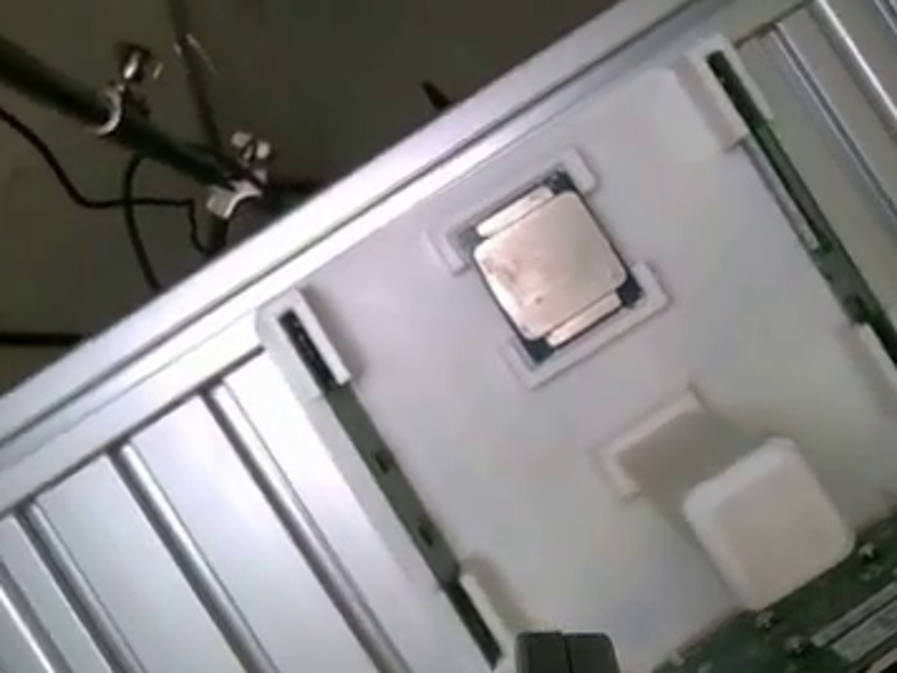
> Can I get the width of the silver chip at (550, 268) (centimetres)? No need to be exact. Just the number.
4
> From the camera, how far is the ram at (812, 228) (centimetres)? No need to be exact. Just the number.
34
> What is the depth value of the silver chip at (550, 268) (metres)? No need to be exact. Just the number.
0.34
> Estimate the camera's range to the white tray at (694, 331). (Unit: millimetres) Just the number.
350
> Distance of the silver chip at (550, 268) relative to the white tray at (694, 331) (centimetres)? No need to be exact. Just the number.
6
